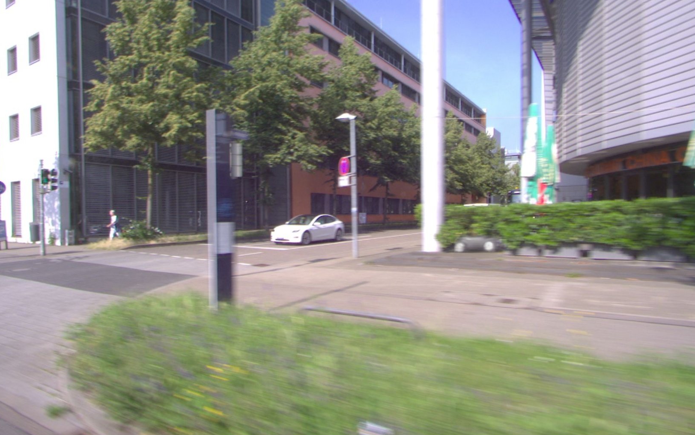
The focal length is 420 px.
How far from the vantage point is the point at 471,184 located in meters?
54.5

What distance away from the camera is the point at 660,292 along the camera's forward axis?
7.24 m

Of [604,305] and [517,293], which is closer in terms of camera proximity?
[604,305]

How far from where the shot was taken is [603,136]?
17338mm

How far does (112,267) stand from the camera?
1216cm

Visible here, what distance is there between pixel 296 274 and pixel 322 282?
1528mm

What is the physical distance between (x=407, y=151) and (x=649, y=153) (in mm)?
27084

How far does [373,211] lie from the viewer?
46.9 meters

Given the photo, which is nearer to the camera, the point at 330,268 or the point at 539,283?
the point at 539,283

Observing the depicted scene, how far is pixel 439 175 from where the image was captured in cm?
1217

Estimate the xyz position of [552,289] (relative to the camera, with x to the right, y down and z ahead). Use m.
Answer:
(3.69, 1.24, 7.74)

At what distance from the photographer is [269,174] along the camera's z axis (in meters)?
26.5

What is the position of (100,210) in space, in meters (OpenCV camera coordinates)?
(-12.75, -0.37, 21.11)

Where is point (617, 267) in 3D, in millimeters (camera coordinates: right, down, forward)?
(5904, 1050, 9492)

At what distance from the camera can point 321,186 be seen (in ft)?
125

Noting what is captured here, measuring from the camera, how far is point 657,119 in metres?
14.8

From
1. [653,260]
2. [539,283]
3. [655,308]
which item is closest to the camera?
[655,308]

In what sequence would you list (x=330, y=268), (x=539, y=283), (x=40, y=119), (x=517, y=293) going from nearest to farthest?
(x=517, y=293), (x=539, y=283), (x=330, y=268), (x=40, y=119)

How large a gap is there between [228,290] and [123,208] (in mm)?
19539

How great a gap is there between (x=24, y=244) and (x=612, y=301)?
24.0 m

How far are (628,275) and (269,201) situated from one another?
2041 cm

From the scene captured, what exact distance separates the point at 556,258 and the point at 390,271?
398 centimetres

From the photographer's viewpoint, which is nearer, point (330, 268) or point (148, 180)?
point (330, 268)
